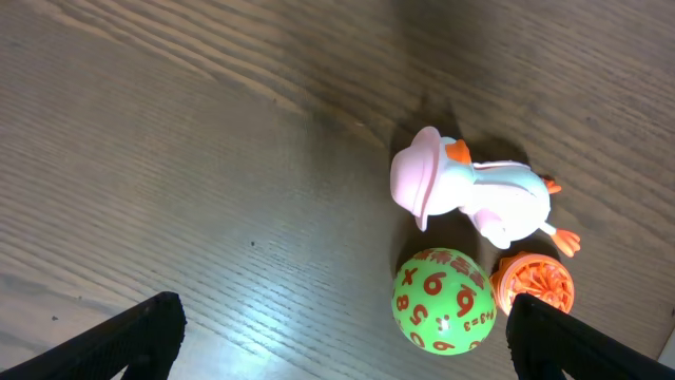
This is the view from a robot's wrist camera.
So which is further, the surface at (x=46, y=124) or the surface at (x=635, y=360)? The surface at (x=46, y=124).
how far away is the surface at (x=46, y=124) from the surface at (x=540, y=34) 38.5 cm.
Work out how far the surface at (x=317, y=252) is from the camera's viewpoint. 25.9 cm.
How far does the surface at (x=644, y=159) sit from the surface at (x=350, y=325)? 26.2 cm.
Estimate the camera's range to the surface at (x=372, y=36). 26.1 cm.
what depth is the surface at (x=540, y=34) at 26.4 cm.
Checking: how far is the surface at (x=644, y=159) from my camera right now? 26.4 cm.
